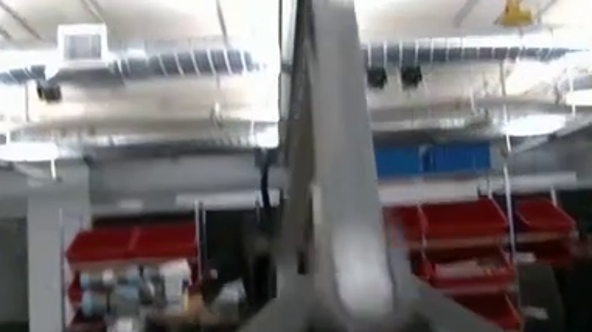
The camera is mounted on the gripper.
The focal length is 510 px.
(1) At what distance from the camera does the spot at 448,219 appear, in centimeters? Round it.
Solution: roughly 360 cm
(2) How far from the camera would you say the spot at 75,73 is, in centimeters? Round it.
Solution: roughly 421 cm
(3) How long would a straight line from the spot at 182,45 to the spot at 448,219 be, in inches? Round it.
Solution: roughly 96 in
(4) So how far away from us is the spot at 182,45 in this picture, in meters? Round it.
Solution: roughly 4.03 m
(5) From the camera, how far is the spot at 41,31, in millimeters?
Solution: roughly 4093 mm
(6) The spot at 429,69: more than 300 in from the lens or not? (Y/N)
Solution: N
